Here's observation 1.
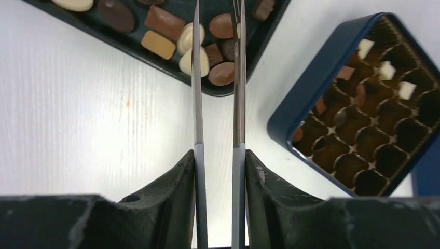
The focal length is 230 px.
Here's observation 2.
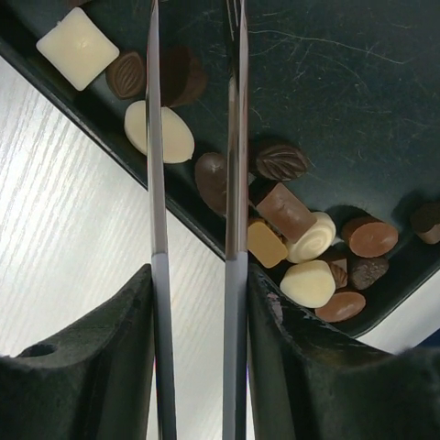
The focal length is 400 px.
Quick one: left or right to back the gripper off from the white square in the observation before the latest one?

Left

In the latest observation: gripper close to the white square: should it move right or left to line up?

Left

